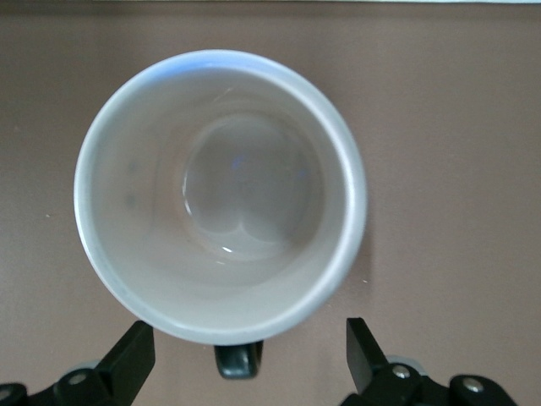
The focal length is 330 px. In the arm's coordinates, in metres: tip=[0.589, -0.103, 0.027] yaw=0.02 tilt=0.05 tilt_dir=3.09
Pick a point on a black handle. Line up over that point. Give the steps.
Black handle: pixel (237, 361)
Going straight down, the gripper lands at: (250, 323)
Offset right in the image ≈ -0.002 m
Offset up in the image ≈ -0.001 m
Image right, in the arm's axes = (cos(yaw), sin(yaw)) = (cos(0.02), sin(0.02)) = (1.000, 0.020)
Image up, in the arm's axes = (-sin(yaw), cos(yaw)) = (-0.020, 1.000)
Move = offset right × image right + offset up × image up = -0.002 × (1.000, 0.020) + (-0.001) × (-0.020, 1.000) = (-0.002, -0.001) m
Target = tip + move = (0.589, -0.103) + (-0.002, -0.001) = (0.587, -0.104) m
Distance to move = √((-0.002)² + (-0.001)²) = 0.002 m
Lined up already (within 0.02 m)? 0.002 < 0.02, so yes
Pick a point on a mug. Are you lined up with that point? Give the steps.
Mug: pixel (221, 188)
Going straight down, the gripper lands at: (250, 323)
Offset right in the image ≈ -0.020 m
Offset up in the image ≈ 0.065 m
Image right, in the arm's axes = (cos(yaw), sin(yaw)) = (cos(0.02), sin(0.02)) = (1.000, 0.020)
Image up, in the arm's axes = (-sin(yaw), cos(yaw)) = (-0.020, 1.000)
Move = offset right × image right + offset up × image up = -0.020 × (1.000, 0.020) + 0.065 × (-0.020, 1.000) = (-0.021, 0.065) m
Target = tip + move = (0.589, -0.103) + (-0.021, 0.065) = (0.568, -0.038) m
Distance to move = √((-0.021)² + 0.065²) = 0.068 m
Lined up (within 0.02 m)? 0.068 ≥ 0.02, so no
